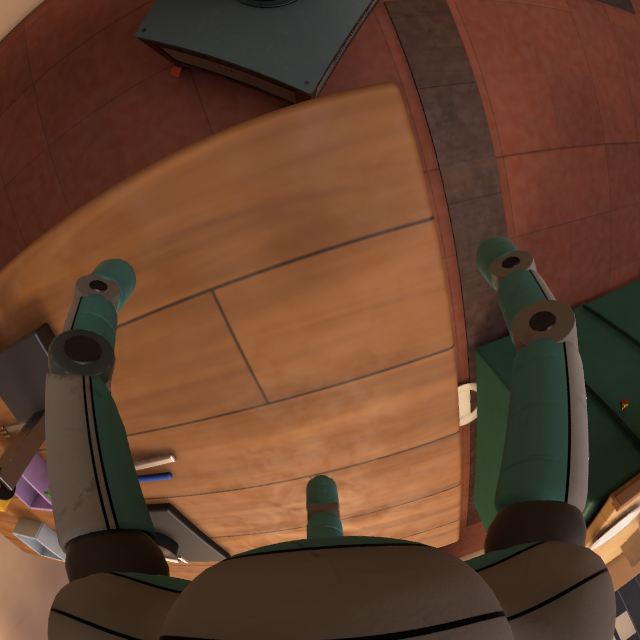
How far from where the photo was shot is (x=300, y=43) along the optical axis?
511mm

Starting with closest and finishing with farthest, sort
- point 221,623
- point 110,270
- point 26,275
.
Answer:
1. point 221,623
2. point 110,270
3. point 26,275

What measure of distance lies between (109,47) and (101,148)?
14.71 inches

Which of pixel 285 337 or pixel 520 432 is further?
pixel 285 337

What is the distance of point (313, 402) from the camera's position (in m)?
0.30

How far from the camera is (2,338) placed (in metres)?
0.25

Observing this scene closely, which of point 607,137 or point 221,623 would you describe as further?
point 607,137

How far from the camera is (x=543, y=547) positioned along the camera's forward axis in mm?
37

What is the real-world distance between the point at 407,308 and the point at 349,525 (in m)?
0.34

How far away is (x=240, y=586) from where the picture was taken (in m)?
0.02

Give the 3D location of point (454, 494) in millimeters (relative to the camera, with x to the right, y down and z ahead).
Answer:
(193, 250, 393)

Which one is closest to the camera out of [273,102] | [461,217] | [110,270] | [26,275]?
[110,270]

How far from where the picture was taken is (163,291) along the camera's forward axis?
241 mm

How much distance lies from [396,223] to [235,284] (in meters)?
0.13

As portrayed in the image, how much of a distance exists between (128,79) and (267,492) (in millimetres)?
1184

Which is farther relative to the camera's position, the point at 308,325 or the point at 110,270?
the point at 308,325

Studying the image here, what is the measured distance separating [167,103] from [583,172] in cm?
153.7

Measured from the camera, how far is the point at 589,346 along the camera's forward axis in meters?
0.90

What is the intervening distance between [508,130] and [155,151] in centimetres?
117.1

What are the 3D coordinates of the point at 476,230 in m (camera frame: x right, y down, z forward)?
(0.537, -0.307, 1.000)

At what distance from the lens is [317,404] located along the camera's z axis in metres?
0.30

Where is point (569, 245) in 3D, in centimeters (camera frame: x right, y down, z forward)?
(103.0, -30.8, 104.4)

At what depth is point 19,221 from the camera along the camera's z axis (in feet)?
2.83
